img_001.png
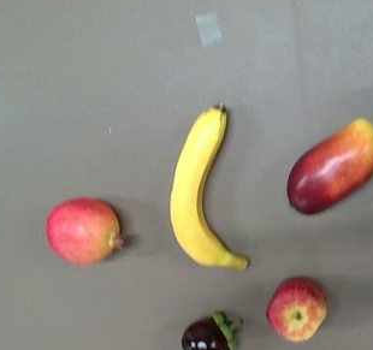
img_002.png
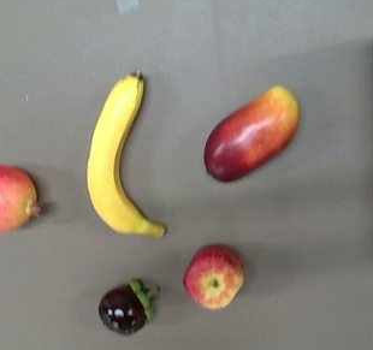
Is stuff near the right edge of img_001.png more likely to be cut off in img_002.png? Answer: no
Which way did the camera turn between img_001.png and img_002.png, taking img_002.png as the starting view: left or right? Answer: left
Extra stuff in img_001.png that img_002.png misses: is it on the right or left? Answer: left
